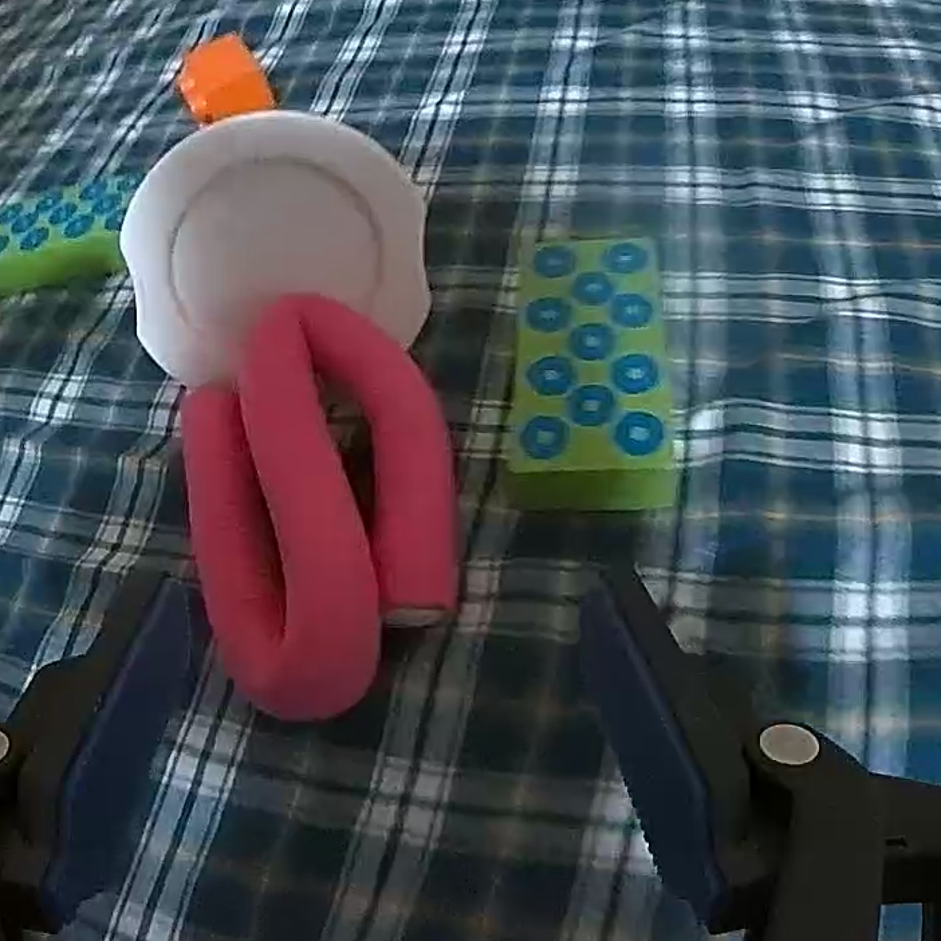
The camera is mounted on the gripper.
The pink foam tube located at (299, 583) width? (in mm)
~51 millimetres
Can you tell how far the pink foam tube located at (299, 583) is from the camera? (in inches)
~5.2 inches
